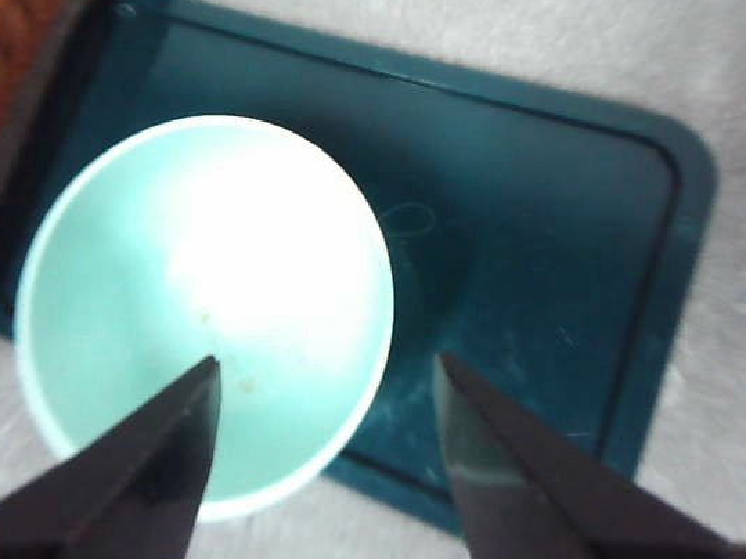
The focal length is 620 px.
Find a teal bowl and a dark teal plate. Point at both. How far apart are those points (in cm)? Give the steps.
Teal bowl: at (216, 237), depth ≈ 24.8 cm
Dark teal plate: at (541, 212), depth ≈ 22.9 cm
Gap across the image ≈ 12.3 cm
Depth gap = 24.8 − 22.9 = 1.9 cm
Distance = √(gap across the image² + depth gap²) = √(12.3² + 1.9²) = 12.4 cm
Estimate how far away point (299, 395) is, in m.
0.227
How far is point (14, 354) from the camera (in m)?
0.266
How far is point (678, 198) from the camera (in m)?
0.219
